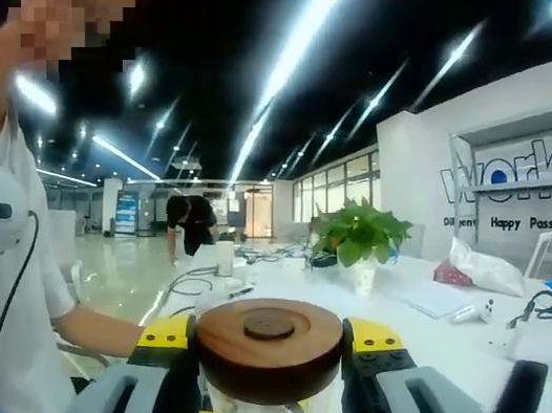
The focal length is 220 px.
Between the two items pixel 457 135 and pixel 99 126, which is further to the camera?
pixel 99 126

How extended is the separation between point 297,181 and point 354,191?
1673 millimetres

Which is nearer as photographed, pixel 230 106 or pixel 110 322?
pixel 110 322

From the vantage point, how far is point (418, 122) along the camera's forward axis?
2672mm

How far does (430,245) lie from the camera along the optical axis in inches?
96.46

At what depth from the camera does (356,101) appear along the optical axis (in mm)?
3145

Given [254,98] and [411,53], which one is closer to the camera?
[411,53]

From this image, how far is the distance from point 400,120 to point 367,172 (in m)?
1.653

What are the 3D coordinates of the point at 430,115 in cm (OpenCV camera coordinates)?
(221.1, -131.9, 245.2)

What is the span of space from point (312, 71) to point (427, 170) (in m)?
2.067

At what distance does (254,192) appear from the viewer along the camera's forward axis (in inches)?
224.81

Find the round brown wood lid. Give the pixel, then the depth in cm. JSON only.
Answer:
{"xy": [269, 348], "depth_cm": 7.5}

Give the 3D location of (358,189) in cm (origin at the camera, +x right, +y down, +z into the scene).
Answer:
(184.6, -39.4, 477.8)

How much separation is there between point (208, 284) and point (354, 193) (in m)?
4.706

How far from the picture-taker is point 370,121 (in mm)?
3624

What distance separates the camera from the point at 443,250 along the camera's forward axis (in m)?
2.254

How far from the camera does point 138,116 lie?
3.255 m

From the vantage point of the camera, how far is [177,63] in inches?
86.47
